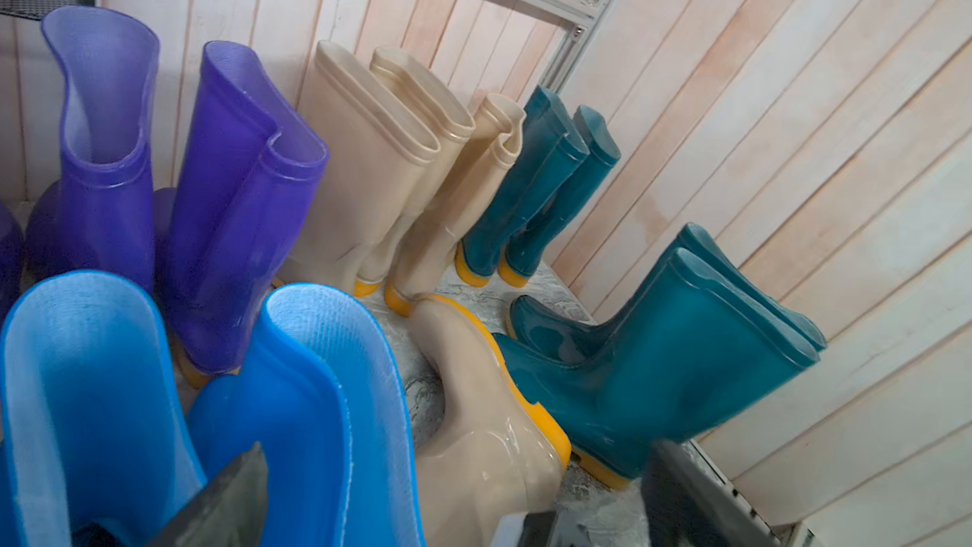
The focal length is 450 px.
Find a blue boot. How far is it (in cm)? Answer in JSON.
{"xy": [555, 150], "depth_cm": 57.0}
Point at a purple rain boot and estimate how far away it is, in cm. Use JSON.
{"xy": [91, 218], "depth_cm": 24.9}
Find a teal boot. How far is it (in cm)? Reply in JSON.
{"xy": [523, 252], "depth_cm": 71.8}
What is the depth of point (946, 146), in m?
0.530
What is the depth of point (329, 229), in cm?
45.4
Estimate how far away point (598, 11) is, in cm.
79.3
